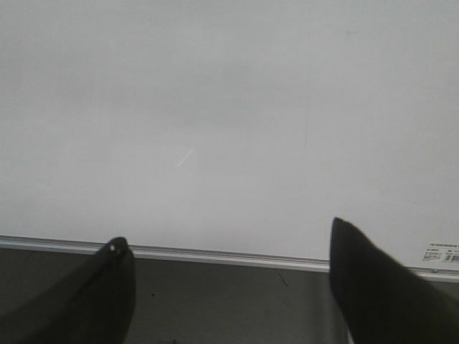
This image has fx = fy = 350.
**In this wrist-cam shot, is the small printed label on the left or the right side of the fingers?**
right

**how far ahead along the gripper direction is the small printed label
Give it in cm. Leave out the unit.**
23.5

